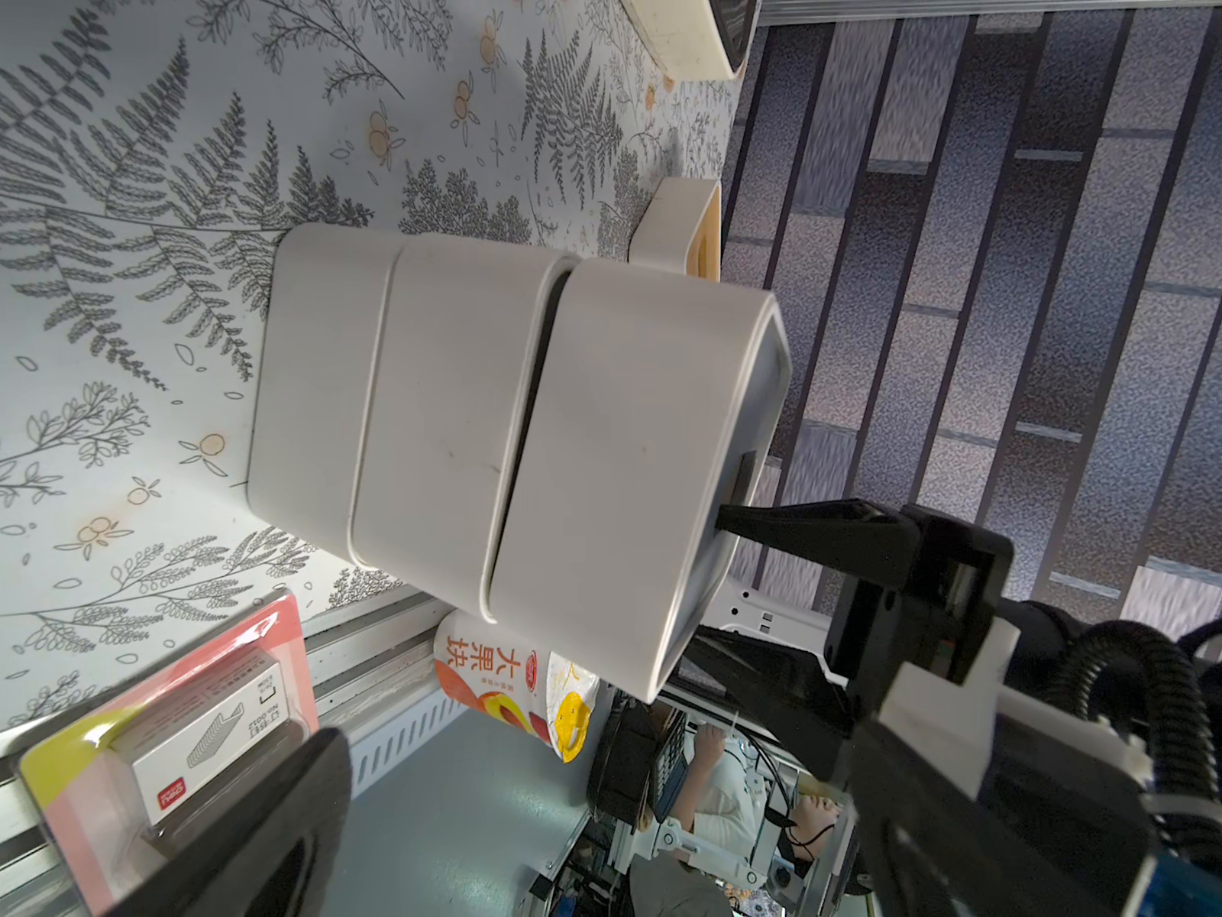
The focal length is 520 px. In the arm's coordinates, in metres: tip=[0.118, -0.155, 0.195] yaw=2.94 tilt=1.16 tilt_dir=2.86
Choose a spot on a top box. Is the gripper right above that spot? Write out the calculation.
Top box: pixel (629, 443)
Going straight down, the gripper lands at: (53, 504)
Offset right in the image: about 0.070 m
Offset up in the image: about 0.019 m
Image right, in the arm's axes = (cos(yaw), sin(yaw)) = (cos(2.94), sin(2.94)) = (-0.980, 0.200)
Image up, in the arm's axes = (-sin(yaw), cos(yaw)) = (-0.200, -0.980)
Move = offset right * image right + offset up * image up = 0.070 * (-0.980, 0.200) + 0.019 * (-0.200, -0.980) = (-0.072, -0.005) m
New position = tip + move = (0.118, -0.155) + (-0.072, -0.005) = (0.046, -0.160) m
Distance to move = sqrt((-0.072)^2 + (-0.005)^2) = 0.072 m
Lined up (within 0.02 m)? 0.072 >= 0.02, so no
